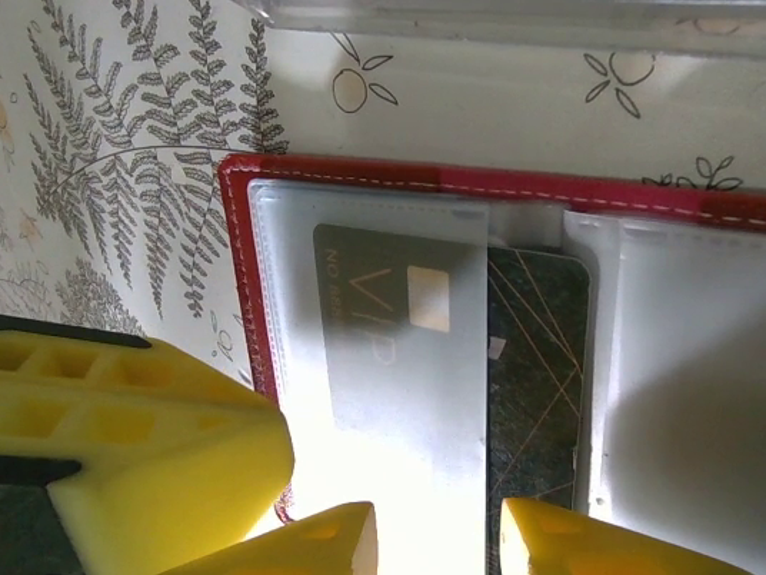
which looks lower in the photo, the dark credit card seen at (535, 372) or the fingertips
the fingertips
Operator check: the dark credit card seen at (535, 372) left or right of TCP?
right
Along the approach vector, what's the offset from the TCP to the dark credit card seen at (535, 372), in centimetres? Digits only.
1.2
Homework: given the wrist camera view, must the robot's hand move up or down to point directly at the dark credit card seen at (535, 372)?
up
